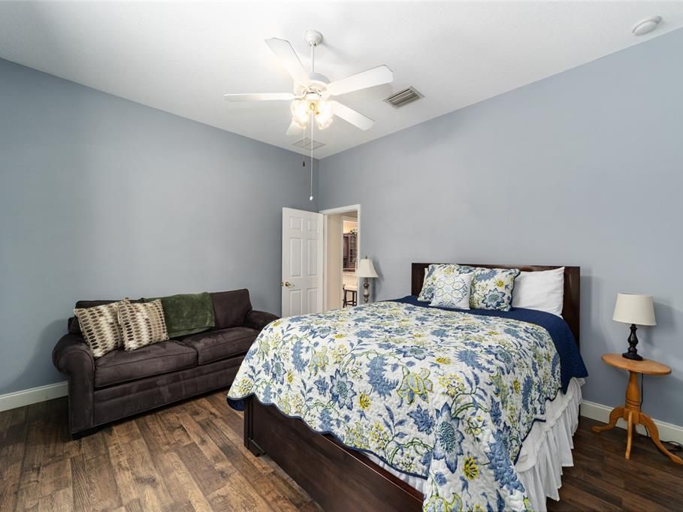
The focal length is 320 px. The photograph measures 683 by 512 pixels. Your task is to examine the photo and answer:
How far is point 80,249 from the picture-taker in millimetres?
3158

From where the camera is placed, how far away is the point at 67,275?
3087mm

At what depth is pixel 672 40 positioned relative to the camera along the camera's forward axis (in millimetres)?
2278

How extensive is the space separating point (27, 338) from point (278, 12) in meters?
3.45

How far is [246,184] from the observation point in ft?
14.6

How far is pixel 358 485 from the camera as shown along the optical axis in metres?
1.45

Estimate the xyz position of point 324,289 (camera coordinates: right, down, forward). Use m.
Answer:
(-0.27, 0.55, 5.24)

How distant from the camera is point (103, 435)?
2.40 meters

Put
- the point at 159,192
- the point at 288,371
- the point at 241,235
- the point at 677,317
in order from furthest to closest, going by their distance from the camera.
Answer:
the point at 241,235
the point at 159,192
the point at 677,317
the point at 288,371

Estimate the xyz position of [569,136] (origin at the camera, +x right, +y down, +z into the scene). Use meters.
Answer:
(2.02, -1.06, 2.76)

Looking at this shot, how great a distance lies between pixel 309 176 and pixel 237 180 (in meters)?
1.33

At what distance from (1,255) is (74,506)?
2262 millimetres

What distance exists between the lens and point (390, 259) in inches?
170

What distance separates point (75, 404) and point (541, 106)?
4.57 meters

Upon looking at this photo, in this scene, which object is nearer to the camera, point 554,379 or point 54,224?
point 554,379

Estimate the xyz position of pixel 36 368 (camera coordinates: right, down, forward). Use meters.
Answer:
(-2.76, 1.03, 2.93)

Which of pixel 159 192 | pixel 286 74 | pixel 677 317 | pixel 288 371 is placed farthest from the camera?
pixel 159 192

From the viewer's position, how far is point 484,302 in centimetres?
270

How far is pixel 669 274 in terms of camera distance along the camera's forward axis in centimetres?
228

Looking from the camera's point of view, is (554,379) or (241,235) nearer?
(554,379)

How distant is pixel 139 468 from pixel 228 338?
133 centimetres

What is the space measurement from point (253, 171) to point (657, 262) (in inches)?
174

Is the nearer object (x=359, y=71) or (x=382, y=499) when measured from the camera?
(x=382, y=499)
